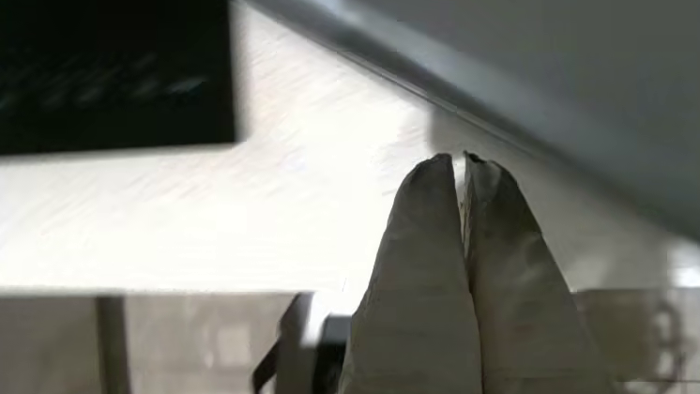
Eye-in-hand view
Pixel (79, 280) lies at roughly 46.9 cm from the camera.
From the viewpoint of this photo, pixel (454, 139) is 34.7 cm away.
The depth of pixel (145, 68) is 43.1 cm.
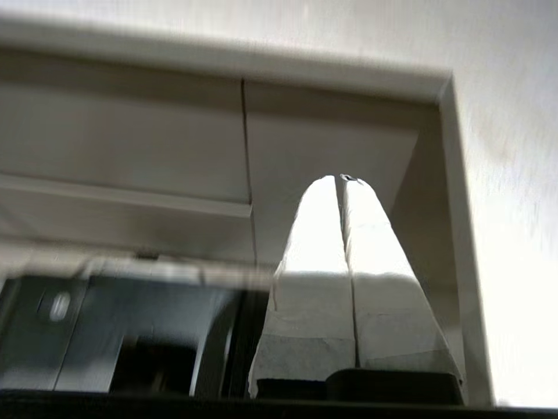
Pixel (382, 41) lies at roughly 39.9 cm from the camera.
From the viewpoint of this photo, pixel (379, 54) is 38.9 cm away.
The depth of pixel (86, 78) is 45.1 cm.
